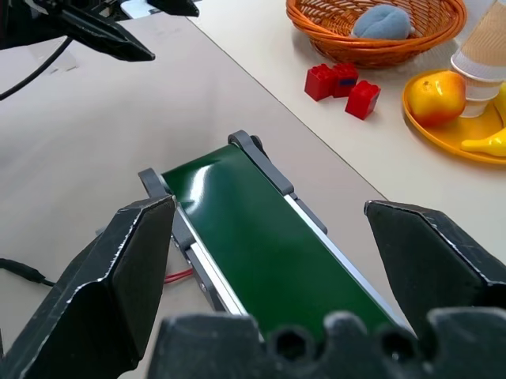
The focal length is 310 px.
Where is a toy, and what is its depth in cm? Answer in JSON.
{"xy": [362, 99], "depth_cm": 41.2}
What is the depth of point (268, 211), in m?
0.26
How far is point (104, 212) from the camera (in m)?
0.33
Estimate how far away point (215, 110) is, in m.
0.44
